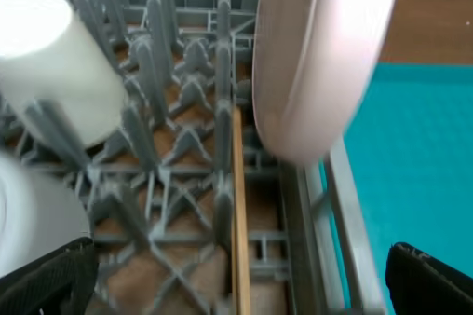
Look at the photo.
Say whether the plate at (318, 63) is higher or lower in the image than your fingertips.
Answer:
In the image, the plate at (318, 63) appears higher than the fingertips.
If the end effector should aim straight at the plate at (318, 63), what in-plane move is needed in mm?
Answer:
Correction is 29 millimeters to the right and 51 millimeters up.
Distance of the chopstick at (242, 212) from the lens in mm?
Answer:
195 millimeters or so.
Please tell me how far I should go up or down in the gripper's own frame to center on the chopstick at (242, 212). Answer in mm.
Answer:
The up/down move of the end effector in its own frame that lines it up with the chopstick at (242, 212) is 50 millimeters down.
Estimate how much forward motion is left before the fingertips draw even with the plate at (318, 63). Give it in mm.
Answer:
46 millimeters or so.
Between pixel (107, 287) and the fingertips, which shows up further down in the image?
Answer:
In the image, pixel (107, 287) appears further down.
